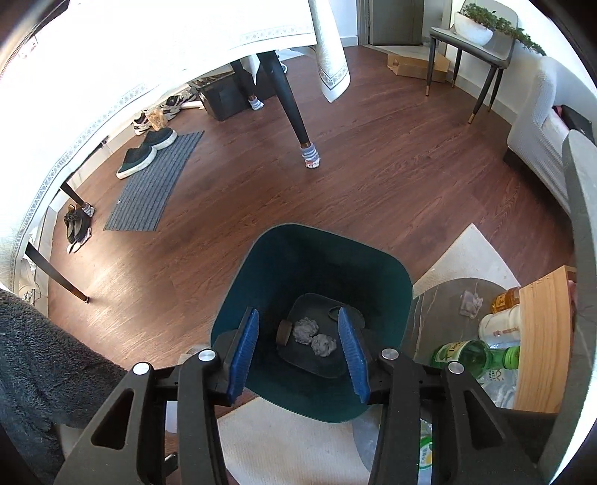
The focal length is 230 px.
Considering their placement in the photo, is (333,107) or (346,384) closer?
(346,384)

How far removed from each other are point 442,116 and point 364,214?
0.786 meters

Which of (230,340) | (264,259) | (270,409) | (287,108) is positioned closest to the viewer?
(230,340)

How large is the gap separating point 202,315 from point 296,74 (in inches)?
56.17

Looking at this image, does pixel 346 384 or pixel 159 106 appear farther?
pixel 159 106

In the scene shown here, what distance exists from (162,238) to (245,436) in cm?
66.8

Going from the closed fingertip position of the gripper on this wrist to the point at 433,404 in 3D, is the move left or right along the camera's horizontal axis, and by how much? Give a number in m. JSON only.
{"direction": "right", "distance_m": 0.045}

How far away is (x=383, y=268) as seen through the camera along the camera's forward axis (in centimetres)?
29.4

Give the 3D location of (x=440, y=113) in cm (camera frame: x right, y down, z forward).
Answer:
(71.4, -69.4, 82.6)

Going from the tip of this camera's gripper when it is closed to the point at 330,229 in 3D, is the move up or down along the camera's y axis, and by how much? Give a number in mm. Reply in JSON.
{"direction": "up", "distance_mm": 98}

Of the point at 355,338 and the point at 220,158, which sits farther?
the point at 220,158

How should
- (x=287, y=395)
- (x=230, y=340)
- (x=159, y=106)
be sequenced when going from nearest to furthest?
(x=230, y=340) → (x=287, y=395) → (x=159, y=106)

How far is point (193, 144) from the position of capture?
90.4cm

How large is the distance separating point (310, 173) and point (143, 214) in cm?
67.5

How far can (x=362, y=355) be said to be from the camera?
3.04 inches

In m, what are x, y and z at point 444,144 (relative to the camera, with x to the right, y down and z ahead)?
(0.606, -0.444, 0.728)

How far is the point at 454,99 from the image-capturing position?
89.2 cm

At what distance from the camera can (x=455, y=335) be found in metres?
0.345

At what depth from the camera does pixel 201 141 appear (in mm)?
901

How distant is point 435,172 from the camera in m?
0.668

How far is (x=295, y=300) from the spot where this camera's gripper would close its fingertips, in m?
0.417

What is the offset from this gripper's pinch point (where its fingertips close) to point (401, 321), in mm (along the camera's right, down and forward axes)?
(125, 49, 122)

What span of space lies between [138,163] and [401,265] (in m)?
1.181

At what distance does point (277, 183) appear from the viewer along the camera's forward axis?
0.719 m

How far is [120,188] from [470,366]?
4.618 feet

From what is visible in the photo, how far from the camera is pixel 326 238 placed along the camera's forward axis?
307mm

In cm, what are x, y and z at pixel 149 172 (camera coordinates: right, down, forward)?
(-70.3, -37.3, 87.2)
